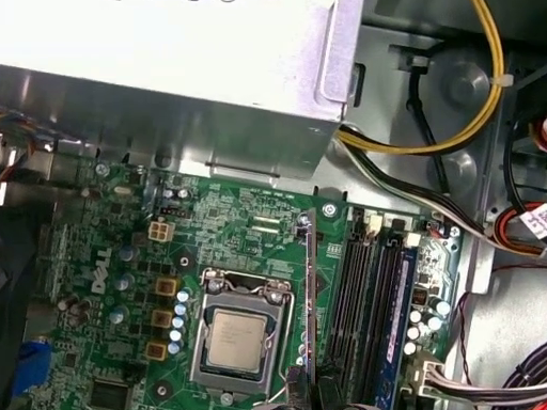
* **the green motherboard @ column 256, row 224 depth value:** 24.4 cm.
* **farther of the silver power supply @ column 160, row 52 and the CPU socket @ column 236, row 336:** The CPU socket.
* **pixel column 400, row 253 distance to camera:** 23.0 cm.
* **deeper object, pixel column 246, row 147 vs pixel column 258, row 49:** Pixel column 246, row 147.
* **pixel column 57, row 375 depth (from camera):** 24.4 cm.
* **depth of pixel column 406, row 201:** 24.9 cm.
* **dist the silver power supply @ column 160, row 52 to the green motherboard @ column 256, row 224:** 14.9 cm.
